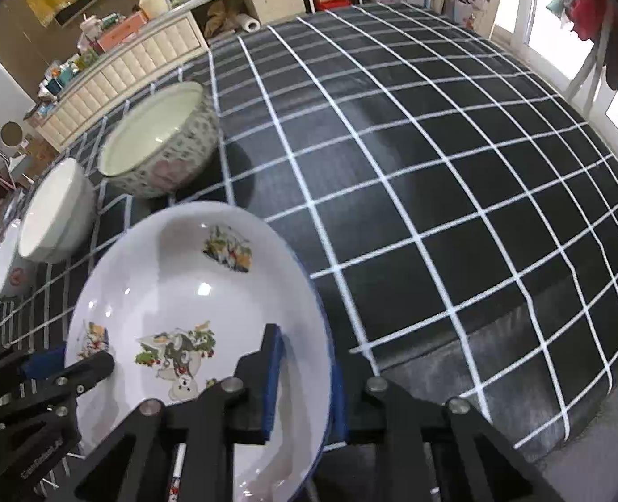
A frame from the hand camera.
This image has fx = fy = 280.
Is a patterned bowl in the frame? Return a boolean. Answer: True
